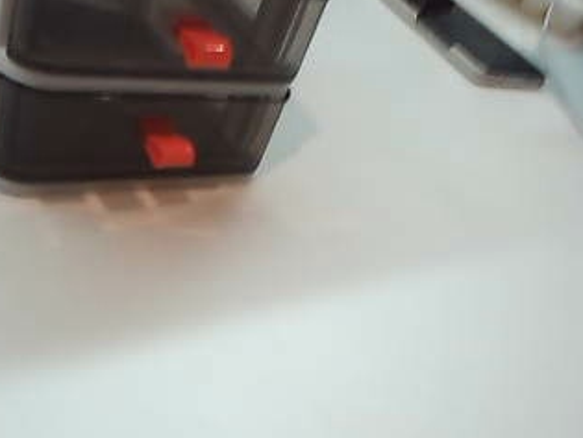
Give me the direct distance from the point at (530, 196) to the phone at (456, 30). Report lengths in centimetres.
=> 21.3 centimetres
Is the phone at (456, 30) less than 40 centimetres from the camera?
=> No
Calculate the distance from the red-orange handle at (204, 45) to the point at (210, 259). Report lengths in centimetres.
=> 8.6 centimetres
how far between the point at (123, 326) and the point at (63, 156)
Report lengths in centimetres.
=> 8.0 centimetres
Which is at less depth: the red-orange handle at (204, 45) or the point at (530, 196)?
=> The red-orange handle at (204, 45)
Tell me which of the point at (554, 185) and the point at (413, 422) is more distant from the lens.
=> The point at (554, 185)
